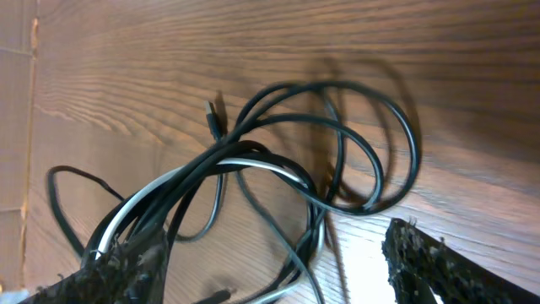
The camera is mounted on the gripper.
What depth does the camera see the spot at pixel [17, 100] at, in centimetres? 64.8 centimetres.
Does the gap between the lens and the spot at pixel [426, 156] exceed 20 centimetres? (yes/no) No.
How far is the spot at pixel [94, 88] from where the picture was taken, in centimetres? 42.8 centimetres.
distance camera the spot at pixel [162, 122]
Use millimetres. 308 millimetres.
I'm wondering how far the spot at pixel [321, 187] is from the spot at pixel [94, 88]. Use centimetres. 41.0 centimetres.
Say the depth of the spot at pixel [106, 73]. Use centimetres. 40.2 centimetres.
